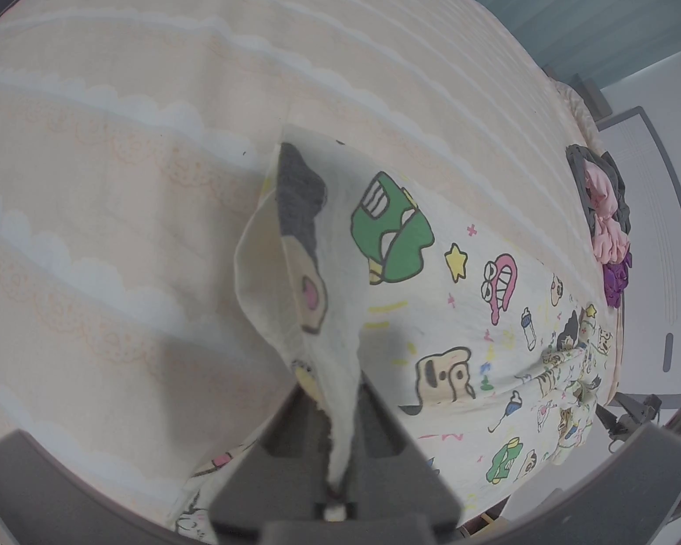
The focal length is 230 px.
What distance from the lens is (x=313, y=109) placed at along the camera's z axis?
105 millimetres

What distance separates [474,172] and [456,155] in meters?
0.023

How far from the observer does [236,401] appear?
3.08 inches

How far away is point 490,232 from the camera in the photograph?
15.2cm

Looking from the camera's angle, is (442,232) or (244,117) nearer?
(244,117)

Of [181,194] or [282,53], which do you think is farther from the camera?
[282,53]

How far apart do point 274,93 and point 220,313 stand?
11.3 cm

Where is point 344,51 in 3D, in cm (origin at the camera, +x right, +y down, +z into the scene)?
(0.4, -15.8, 12.0)

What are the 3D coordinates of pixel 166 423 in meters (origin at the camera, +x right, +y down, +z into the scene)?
(-0.067, 0.062, 0.067)

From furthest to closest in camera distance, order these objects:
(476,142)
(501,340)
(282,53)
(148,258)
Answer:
(476,142), (501,340), (282,53), (148,258)

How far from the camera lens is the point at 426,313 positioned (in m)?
0.113

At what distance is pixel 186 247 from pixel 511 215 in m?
0.241

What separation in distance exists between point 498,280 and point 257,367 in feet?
0.528

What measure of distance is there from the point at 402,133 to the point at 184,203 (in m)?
0.132

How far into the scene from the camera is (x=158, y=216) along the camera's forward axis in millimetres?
73

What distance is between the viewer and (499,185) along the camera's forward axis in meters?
0.173

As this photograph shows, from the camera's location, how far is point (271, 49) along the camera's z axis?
0.098 metres

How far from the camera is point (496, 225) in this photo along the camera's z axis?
6.36 inches

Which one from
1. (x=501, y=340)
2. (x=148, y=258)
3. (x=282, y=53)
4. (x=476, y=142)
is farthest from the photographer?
(x=476, y=142)

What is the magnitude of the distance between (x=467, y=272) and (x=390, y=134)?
9.8 cm

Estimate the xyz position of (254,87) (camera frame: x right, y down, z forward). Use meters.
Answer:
(-0.045, -0.097, 0.092)

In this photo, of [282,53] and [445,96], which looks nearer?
[282,53]

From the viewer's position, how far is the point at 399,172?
12.5cm
